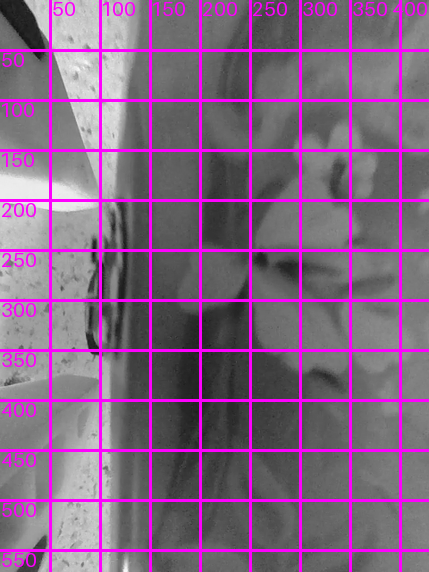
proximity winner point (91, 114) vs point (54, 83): point (54, 83)
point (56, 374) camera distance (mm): 115
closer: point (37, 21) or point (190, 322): point (190, 322)
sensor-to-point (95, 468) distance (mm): 113
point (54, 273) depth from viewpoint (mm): 120
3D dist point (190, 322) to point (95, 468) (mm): 90
